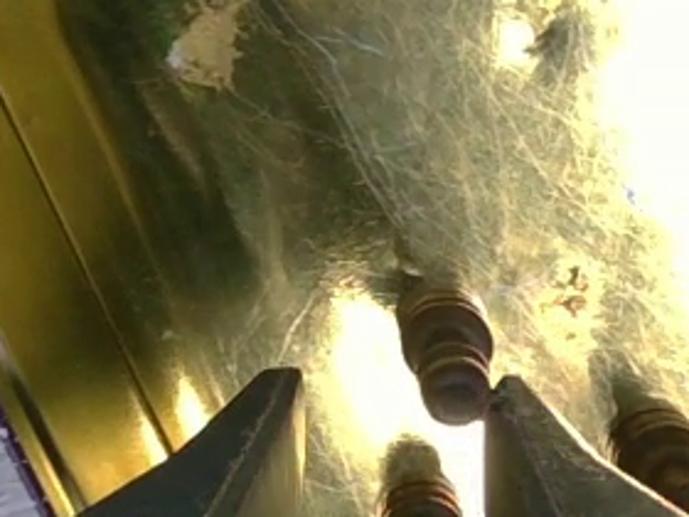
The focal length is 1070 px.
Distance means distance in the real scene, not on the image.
The distance from point x=658, y=323 to point x=87, y=272 is 97mm.
The camera is separated from point x=559, y=375 by 185mm.
The depth at point x=542, y=77 is 168mm.
The depth of point x=230, y=417 is 124mm.
